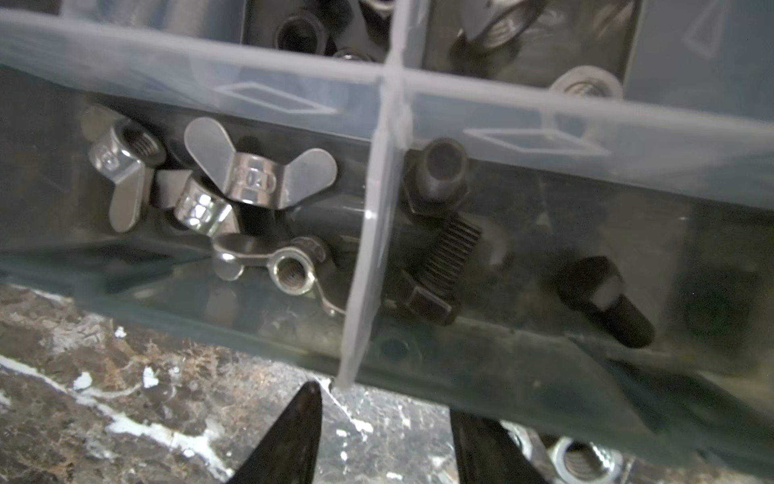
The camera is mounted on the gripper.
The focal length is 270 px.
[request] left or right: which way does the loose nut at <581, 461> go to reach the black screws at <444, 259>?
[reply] left
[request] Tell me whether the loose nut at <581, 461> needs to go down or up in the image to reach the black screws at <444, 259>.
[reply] up
